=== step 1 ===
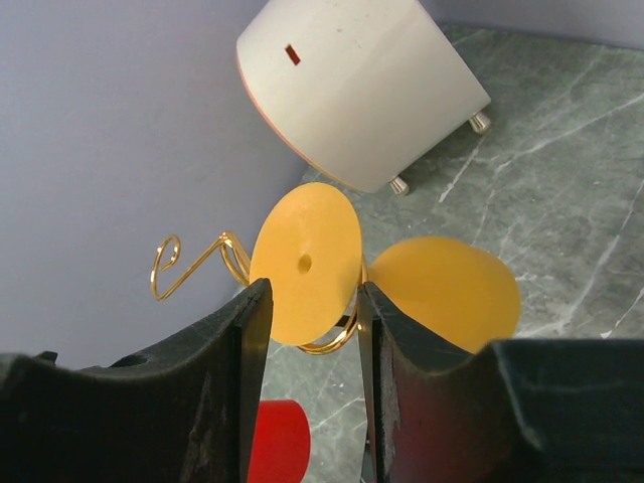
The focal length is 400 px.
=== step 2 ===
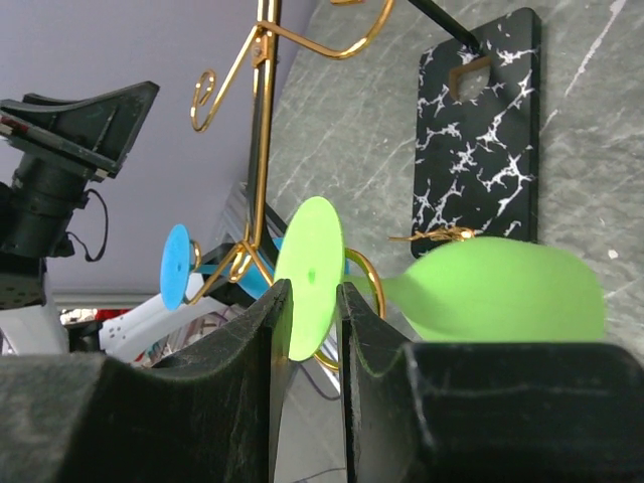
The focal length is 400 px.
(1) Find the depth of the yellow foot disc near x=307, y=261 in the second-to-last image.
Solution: 7 inches.
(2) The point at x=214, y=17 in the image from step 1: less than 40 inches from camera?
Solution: Yes
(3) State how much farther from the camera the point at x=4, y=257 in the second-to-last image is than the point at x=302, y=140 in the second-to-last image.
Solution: My estimate is 7 inches.
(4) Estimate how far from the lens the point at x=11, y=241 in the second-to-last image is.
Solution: The point at x=11, y=241 in the second-to-last image sits about 22 inches away.
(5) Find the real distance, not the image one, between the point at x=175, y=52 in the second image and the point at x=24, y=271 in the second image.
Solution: It comes to 18 inches.
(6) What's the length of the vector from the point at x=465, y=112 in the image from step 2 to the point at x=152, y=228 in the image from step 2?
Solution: Somewhere around 26 inches.
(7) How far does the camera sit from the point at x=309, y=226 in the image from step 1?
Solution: It's roughly 7 inches from the lens.
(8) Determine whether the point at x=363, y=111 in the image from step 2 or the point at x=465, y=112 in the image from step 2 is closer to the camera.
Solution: The closer one is the point at x=465, y=112 in the image from step 2.
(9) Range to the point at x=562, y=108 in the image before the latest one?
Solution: Looks like 16 inches.
